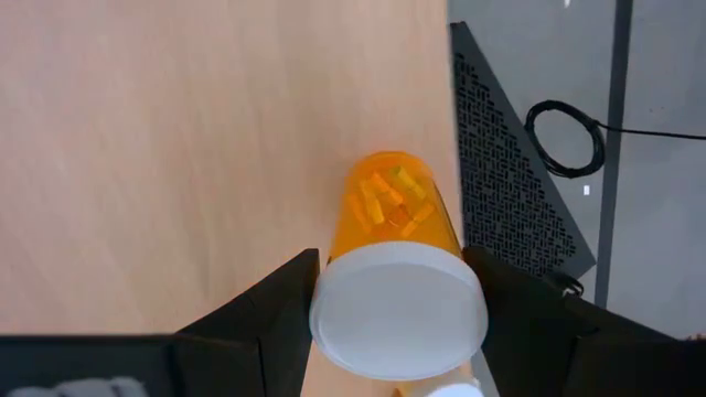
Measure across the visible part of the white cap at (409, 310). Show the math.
Physical span ≈ 4.1 cm
Opposite edges: (311, 310), (485, 310)
Apparent span = 485 − 311 = 174 px
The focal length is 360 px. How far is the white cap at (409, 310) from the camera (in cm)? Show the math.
Depth = focal length × physical span ÷ apparent span = 360 × 4.1 ÷ 174 = 8.5 cm
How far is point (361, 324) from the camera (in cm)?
8.3
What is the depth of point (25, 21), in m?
0.110
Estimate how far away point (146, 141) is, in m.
0.127
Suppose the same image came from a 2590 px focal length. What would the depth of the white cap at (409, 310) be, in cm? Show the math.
Depth = focal length × physical span ÷ apparent span = 2590 × 4.1 ÷ 174 = 61.0 cm
